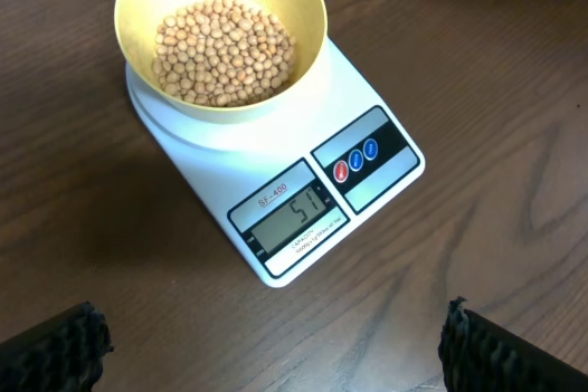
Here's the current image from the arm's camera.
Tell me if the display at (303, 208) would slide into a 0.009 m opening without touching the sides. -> no
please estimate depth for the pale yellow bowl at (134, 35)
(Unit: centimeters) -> Estimated at 20.7 cm.
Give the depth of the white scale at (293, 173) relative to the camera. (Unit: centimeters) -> That's 24.9 cm.
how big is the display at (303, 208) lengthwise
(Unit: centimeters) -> I'd put the display at (303, 208) at 5.2 cm.
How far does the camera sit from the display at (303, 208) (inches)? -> Close to 9.8 in.
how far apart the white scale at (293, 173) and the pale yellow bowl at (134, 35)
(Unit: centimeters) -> roughly 12.7 cm
